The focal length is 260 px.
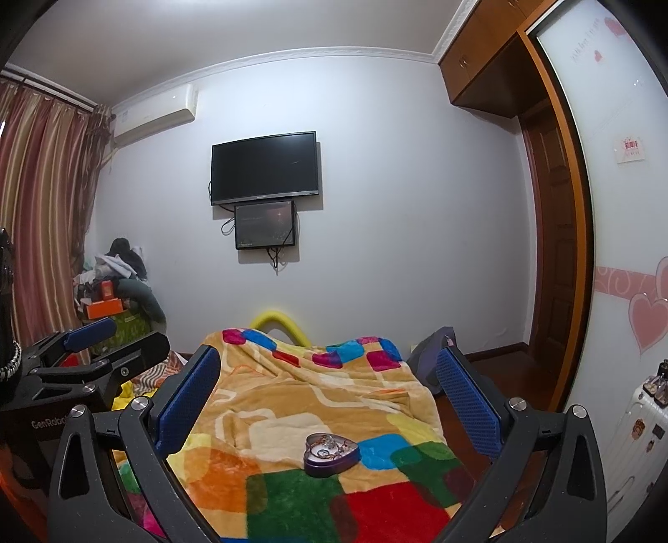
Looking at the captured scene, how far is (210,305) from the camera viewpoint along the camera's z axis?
1.684 m

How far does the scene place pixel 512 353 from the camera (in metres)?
1.716

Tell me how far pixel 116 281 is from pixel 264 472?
168.2 cm

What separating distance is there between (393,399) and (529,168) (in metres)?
2.053

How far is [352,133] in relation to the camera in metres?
1.538

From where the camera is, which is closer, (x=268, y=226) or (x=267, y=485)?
(x=267, y=485)

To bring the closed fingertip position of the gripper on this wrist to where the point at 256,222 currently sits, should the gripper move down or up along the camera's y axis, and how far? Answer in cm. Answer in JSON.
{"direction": "up", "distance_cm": 37.1}

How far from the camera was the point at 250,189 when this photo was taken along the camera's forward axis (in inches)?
59.82

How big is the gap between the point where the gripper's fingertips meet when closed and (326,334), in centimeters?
160.8

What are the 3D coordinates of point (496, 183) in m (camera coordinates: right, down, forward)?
(1.302, -0.699, 1.556)

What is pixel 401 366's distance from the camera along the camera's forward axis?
850mm

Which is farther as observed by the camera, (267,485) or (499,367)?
(499,367)

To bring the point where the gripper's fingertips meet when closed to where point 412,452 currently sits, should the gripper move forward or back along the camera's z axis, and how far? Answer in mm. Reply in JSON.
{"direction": "forward", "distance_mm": 245}

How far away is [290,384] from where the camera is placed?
0.623 metres

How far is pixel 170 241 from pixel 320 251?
1.098 metres

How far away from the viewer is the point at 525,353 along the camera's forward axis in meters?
1.656

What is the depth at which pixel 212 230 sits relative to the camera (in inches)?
64.03

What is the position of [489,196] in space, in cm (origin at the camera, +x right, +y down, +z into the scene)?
(121.4, -59.2, 156.9)

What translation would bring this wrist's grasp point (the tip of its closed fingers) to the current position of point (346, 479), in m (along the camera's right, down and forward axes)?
(0.032, 0.288, 0.187)

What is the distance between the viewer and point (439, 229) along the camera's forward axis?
5.270 feet

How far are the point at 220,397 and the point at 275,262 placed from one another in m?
1.094

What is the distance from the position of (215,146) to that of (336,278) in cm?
122.3

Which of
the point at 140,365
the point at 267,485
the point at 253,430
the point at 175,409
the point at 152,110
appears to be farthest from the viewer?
the point at 152,110

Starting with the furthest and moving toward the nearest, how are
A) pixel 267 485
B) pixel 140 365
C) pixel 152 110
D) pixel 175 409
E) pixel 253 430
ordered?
1. pixel 152 110
2. pixel 253 430
3. pixel 267 485
4. pixel 140 365
5. pixel 175 409

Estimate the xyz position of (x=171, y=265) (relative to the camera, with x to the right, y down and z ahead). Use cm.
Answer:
(-112.9, -7.8, 165.4)

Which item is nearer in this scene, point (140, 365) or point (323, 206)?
point (140, 365)

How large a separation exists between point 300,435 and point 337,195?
1418 mm
